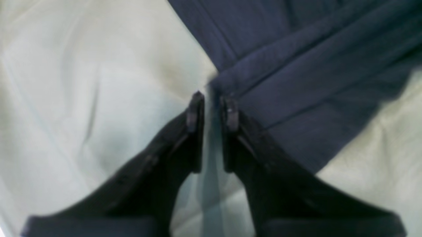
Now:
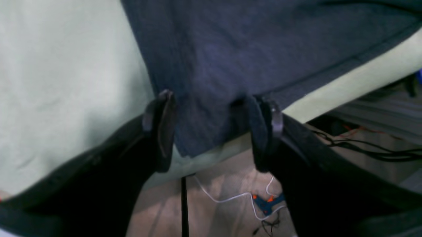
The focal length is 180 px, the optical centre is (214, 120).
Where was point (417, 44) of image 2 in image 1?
out of view
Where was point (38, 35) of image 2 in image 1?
out of view
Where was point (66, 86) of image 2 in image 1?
out of view
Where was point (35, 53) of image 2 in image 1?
out of view
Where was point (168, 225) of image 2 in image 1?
out of view
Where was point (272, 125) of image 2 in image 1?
on the gripper
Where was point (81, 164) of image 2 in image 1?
on the gripper
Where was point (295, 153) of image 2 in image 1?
on the gripper
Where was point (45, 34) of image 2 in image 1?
out of view
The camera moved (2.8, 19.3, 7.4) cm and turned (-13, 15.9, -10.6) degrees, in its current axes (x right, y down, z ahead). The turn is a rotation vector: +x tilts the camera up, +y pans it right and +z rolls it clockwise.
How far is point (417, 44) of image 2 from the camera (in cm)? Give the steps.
Same point in image 1: out of view, so can't triangulate
Depth ≈ 15.0 cm
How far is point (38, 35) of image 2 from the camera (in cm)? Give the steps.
Same point in image 1: out of view, so can't triangulate
Depth ≈ 11.4 cm
